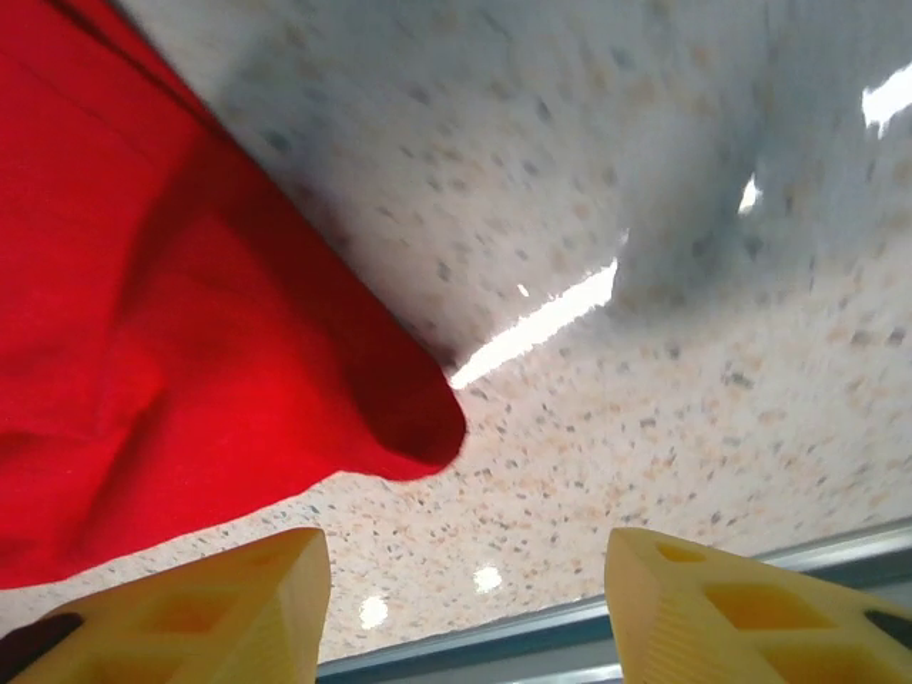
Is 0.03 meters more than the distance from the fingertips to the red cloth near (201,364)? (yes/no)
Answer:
no
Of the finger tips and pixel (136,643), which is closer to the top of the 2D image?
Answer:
the finger tips
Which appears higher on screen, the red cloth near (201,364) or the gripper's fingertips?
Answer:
the red cloth near (201,364)
